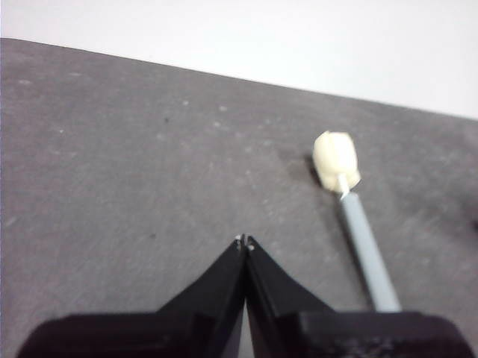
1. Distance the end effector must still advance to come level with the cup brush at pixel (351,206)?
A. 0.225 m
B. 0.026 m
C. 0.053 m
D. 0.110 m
A
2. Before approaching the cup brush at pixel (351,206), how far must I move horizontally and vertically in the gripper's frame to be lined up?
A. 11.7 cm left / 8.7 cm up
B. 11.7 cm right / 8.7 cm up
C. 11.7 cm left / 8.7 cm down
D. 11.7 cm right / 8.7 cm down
D
